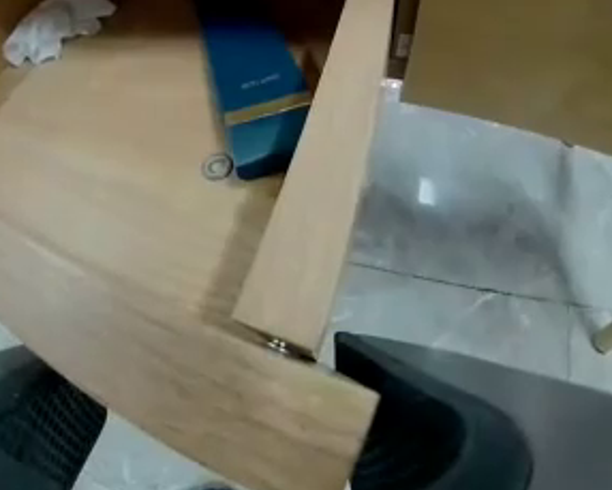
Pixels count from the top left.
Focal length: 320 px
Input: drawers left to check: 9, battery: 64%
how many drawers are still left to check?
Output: 9 drawers
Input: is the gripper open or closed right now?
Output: it's open, with the dark fingers well apart.
Input: Is the spot at [274, 110] set back farther from the camera than the spot at [364, 277]? Yes or no?
Output: no
Input: What's the distance from my viewpoint to the spot at [399, 294] (metres)? Leave out the unit.
Output: 0.471
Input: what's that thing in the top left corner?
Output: a crumpled white tissue or cloth
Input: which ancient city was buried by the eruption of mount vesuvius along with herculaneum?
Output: pompeii
Input: Is the dark blue flat box at [255, 90] located more distant from the camera compared to the crumpled white cloth at [56, 22]? Yes or no?
Output: no
Input: nearer the camera? the spot at [471, 337] or the spot at [161, 22]
Output: spot at [161, 22]
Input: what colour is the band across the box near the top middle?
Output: gold
